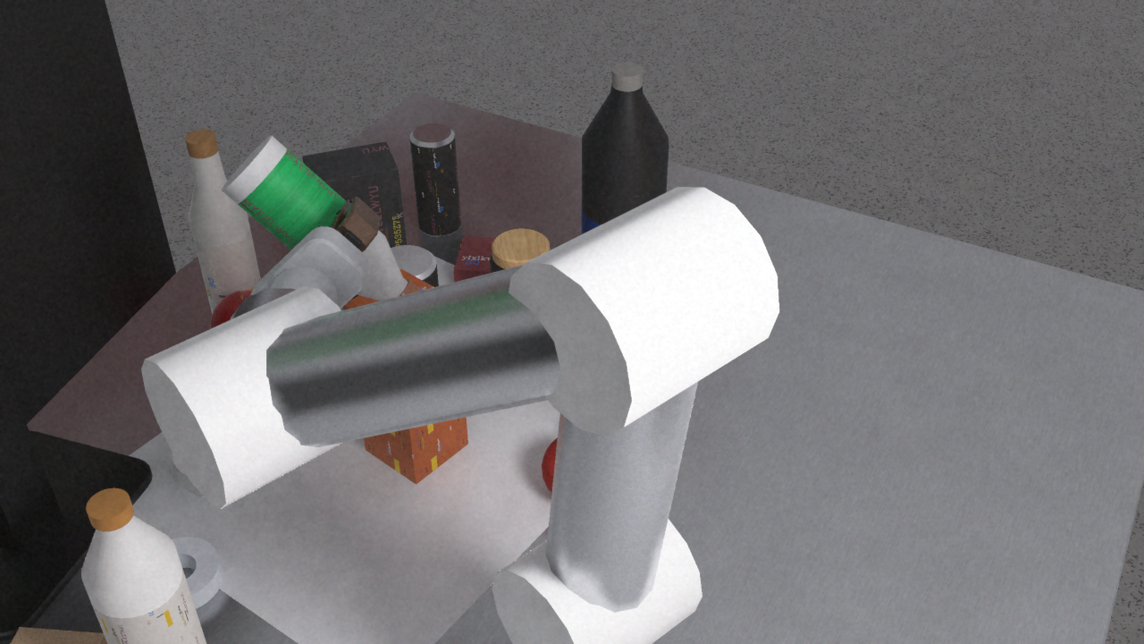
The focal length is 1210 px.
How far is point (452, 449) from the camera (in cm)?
119.1
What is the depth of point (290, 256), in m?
0.86
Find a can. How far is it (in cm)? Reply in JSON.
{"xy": [435, 179], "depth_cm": 143.3}
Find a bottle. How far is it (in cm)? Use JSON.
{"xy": [218, 224], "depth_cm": 126.3}
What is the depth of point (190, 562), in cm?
108.3
